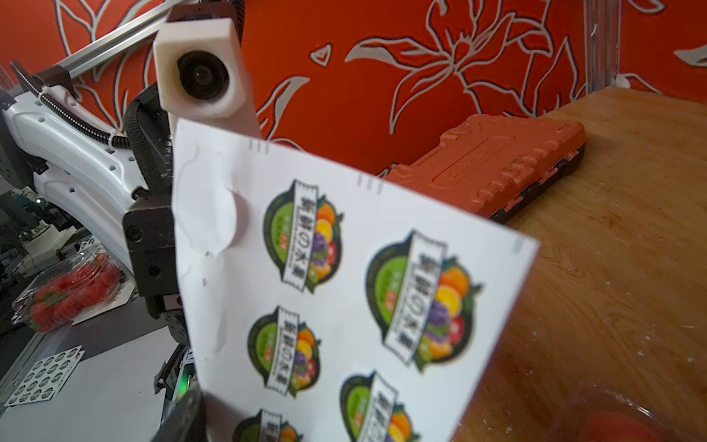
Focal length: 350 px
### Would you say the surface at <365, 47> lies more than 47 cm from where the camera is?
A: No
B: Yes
B

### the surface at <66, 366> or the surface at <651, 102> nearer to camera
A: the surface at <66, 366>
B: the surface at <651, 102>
A

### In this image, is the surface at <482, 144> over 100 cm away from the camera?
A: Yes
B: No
B

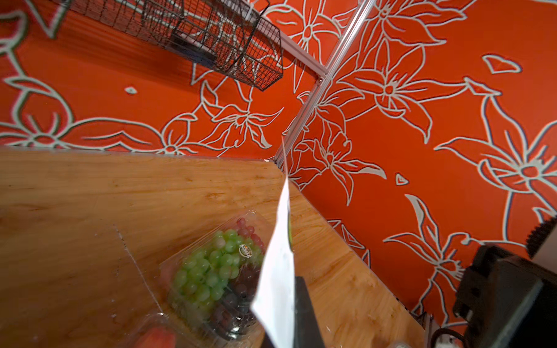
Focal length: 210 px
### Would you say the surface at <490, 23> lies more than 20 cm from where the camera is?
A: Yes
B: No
A

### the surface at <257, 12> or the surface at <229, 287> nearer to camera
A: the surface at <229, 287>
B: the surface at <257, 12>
A

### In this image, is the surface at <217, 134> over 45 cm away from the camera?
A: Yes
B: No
A

